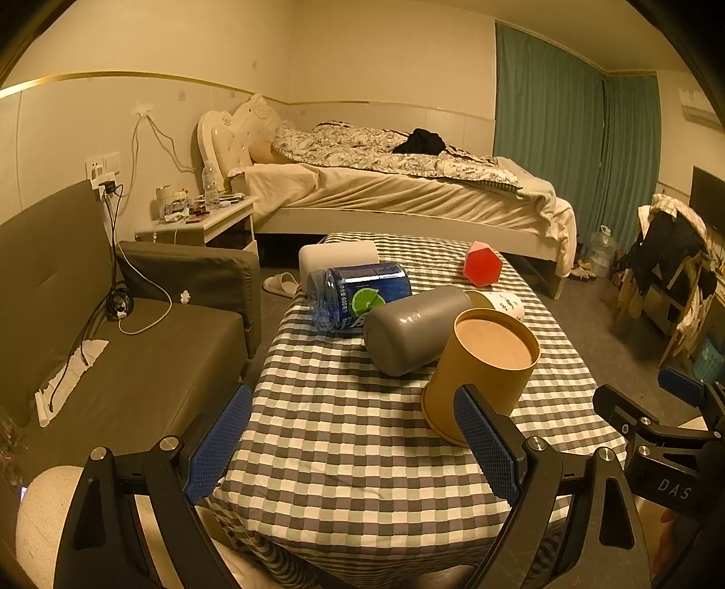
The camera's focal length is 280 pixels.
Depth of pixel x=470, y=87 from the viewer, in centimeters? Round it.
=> 191
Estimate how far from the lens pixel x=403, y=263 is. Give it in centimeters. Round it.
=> 48
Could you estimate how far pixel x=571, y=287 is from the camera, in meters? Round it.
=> 1.60
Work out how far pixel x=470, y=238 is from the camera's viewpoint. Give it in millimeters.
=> 1292
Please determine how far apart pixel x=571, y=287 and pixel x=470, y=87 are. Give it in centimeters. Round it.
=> 211
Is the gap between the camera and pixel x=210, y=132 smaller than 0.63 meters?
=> No
